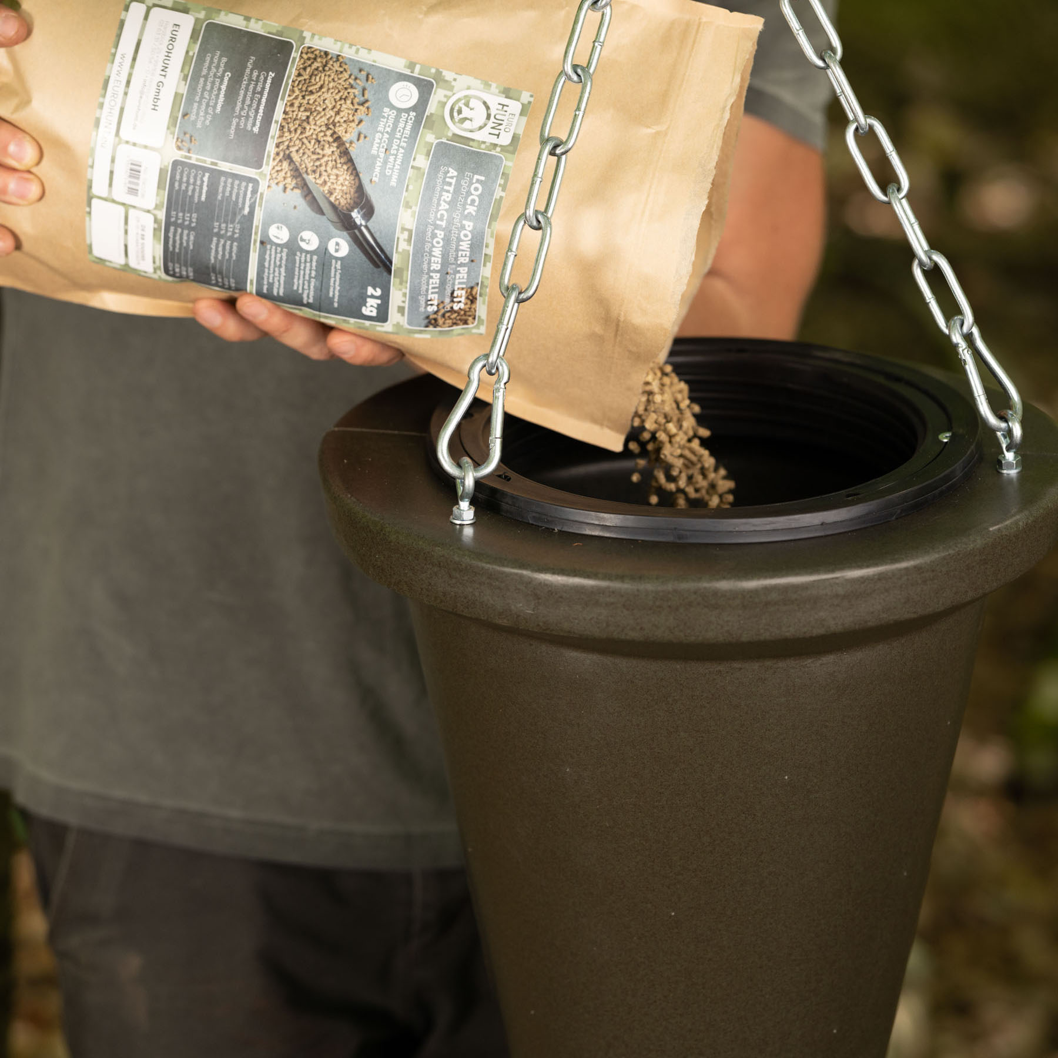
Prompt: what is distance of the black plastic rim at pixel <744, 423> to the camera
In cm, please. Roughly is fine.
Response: 91 cm

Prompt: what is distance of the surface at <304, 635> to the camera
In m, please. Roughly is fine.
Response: 1.08 m

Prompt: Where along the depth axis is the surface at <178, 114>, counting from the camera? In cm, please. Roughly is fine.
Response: 79 cm

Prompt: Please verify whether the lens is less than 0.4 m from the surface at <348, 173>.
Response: no

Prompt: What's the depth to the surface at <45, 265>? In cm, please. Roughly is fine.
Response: 85 cm

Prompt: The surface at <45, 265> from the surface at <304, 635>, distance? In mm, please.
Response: 310 mm

